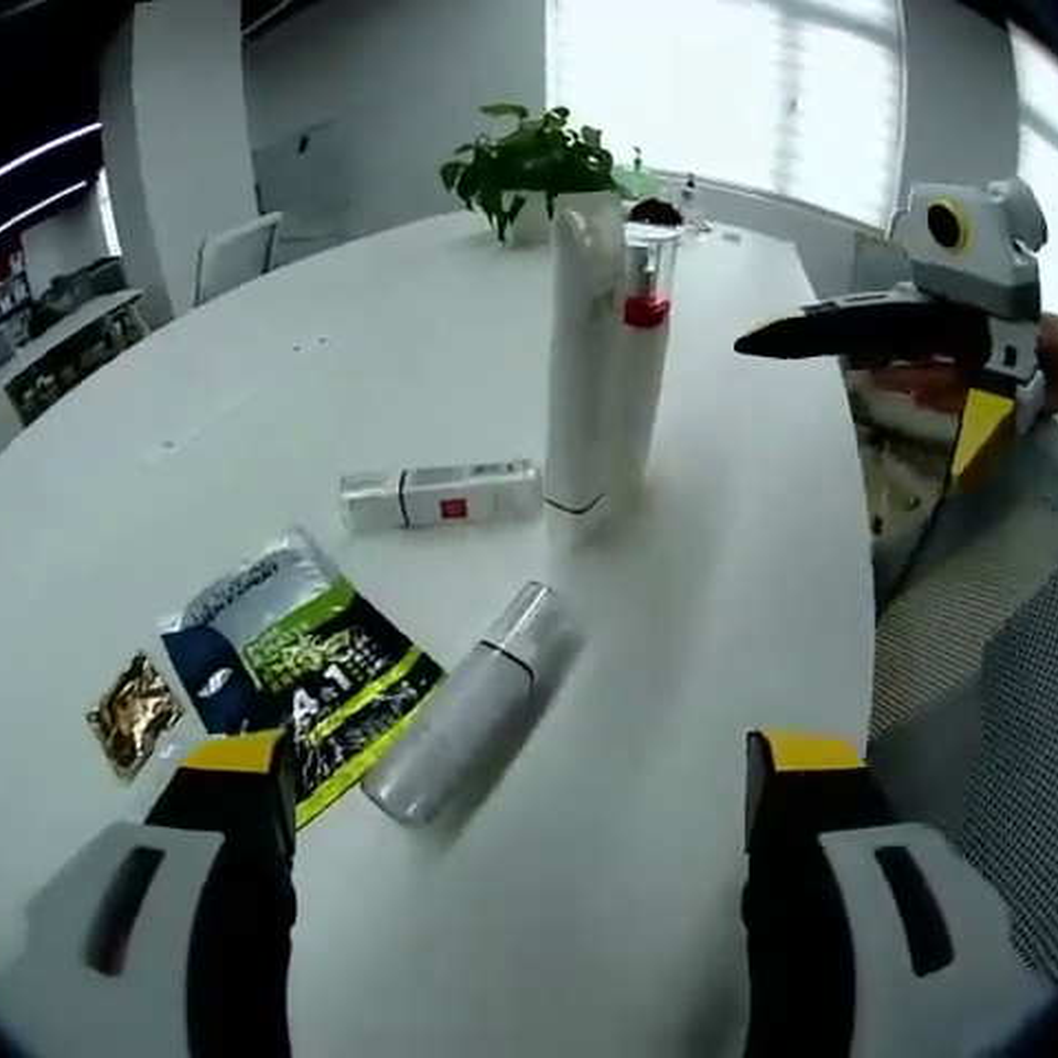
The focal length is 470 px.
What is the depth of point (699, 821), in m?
0.161
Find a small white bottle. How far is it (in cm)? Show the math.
Pixel: (439, 494)
Edge pixels: (437, 465), (442, 522)
Span in pixels = √((442 − 437)² + (522 − 465)²) = 57 px
True span ≈ 3.4 cm
Distance from the camera = focal length × true span ÷ span in pixels = 470 × 3.4 ÷ 57 = 28.0 cm
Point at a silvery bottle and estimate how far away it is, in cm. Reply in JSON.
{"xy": [468, 710], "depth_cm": 17.4}
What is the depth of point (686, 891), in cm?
13.8
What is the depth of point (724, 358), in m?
0.460
